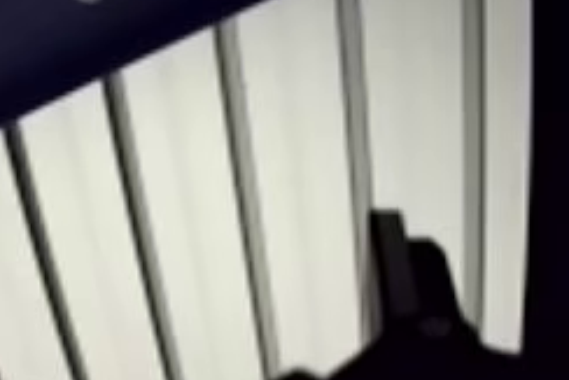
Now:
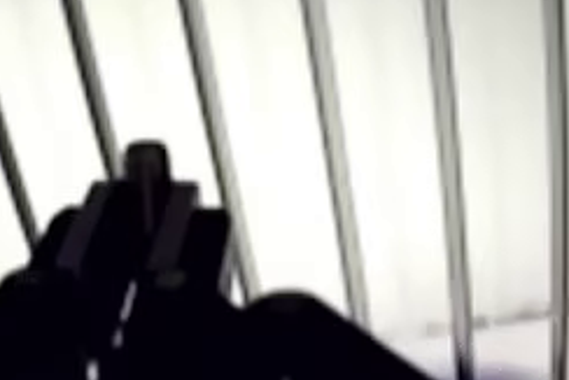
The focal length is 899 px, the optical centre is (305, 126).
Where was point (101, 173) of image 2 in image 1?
[51, 325]
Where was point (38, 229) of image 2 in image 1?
out of view
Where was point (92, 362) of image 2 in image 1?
out of view
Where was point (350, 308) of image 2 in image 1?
out of view
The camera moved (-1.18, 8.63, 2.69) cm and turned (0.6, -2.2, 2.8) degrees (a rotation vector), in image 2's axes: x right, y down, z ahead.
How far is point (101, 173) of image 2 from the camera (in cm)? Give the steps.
In image 1: (51, 325)
Lens distortion: too large to triangulate
Depth by eye ≈ 39.7 cm
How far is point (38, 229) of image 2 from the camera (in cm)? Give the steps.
In image 1: out of view, so can't triangulate
Depth by eye ≈ 40.9 cm
